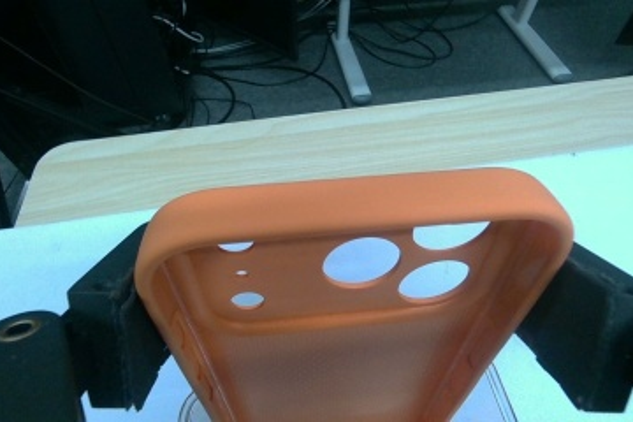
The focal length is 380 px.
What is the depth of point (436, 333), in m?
0.089
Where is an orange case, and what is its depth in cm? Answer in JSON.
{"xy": [343, 352], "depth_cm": 9.2}
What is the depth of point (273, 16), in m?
1.209
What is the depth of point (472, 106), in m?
0.332
